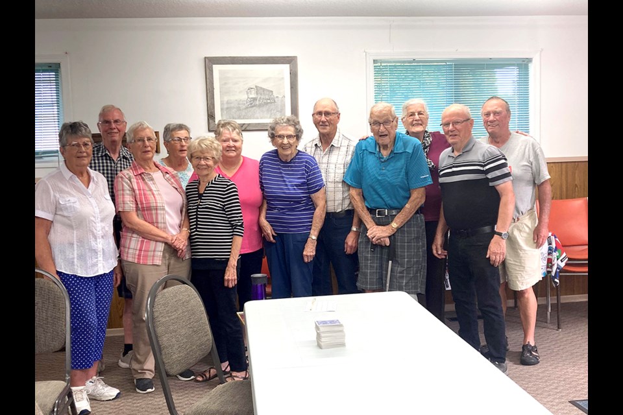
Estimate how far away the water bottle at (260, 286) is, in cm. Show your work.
Edge pixels: (259, 273), (259, 300)
Physical size ≈ 13.1 cm
Apparent size = 300 − 273 = 27 px
Focal length ≈ 570 px
Depth = focal length × physical size / apparent size = 570 × 13.1 / 27 = 276.6 cm
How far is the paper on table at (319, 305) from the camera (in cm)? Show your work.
Edge pixels: (305, 305), (336, 306)
Physical size ≈ 12.4 cm
Apparent size = √((336 − 305)² + (306 − 305)²) = 31 px
Depth = focal length × physical size / apparent size = 570 × 12.4 / 31 = 228.0 cm
